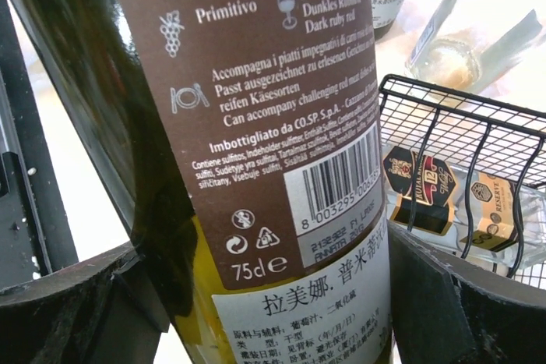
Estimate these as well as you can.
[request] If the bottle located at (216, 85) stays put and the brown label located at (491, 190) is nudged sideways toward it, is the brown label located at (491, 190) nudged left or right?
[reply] left
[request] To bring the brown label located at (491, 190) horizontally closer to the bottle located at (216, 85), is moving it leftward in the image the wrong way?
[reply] no
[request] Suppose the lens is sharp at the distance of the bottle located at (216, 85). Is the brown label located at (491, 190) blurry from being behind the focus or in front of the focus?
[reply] behind the focus
